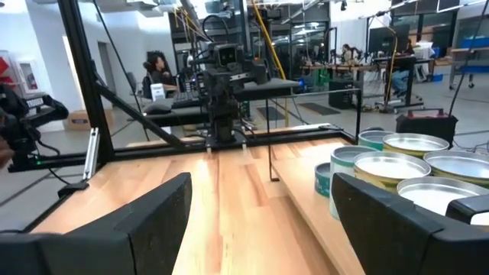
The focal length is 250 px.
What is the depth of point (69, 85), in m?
4.546
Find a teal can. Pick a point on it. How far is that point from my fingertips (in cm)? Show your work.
Where the fingertips would meet: pixel (267, 181), depth ≈ 10.9 cm
Teal can: pixel (323, 168), depth ≈ 40.8 cm
Ahead = object depth - fingertip depth = 40.8 - 10.9 = 29.9 cm
Right of the fingertips ≈ 12.2 cm
Down from the fingertips ≈ 2.9 cm
Distance = sqrt(ahead^2 + right^2 + down^2) = sqrt(29.9^2 + 12.2^2 + 2.9^2) = 32.4 cm
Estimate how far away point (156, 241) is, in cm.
7.1
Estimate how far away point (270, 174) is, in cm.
54.9
